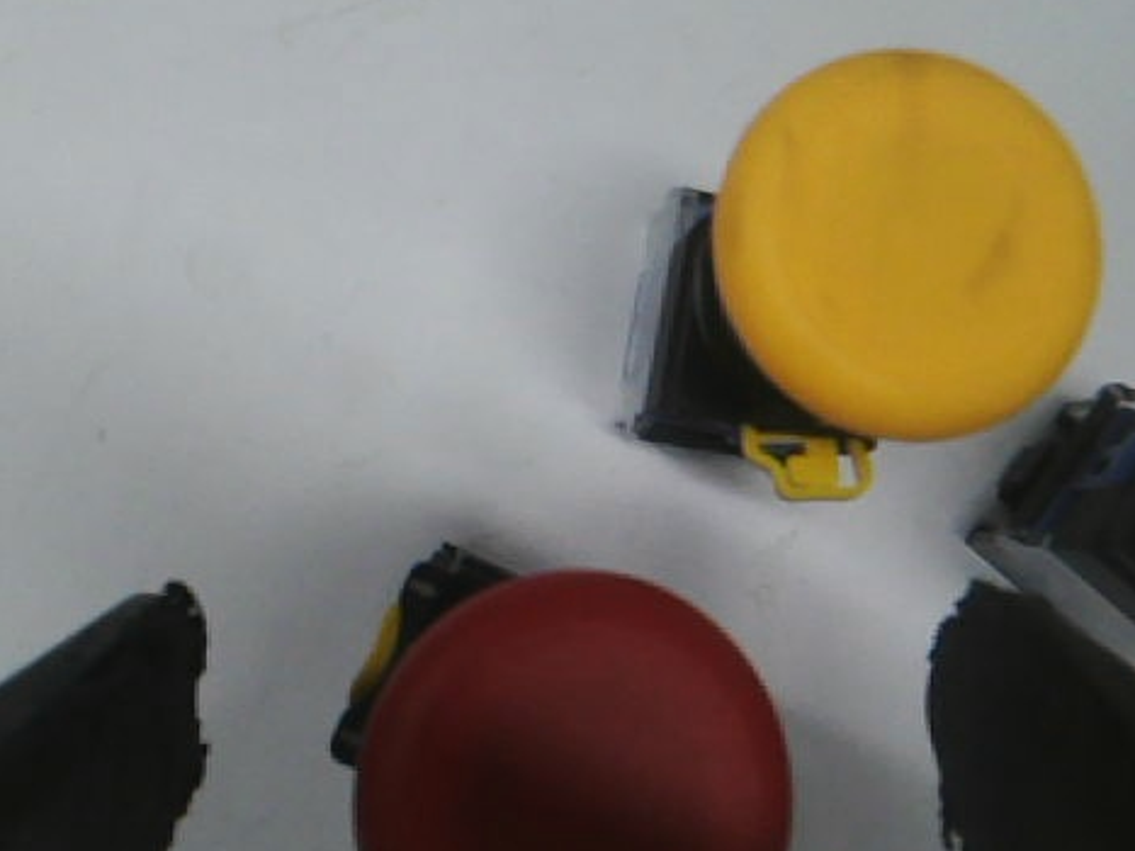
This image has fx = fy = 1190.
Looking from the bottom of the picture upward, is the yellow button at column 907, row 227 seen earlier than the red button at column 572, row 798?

No.

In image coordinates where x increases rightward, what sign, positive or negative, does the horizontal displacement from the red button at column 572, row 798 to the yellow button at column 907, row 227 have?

Positive.

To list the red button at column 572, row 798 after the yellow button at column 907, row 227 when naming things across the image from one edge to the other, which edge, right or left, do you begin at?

Right.

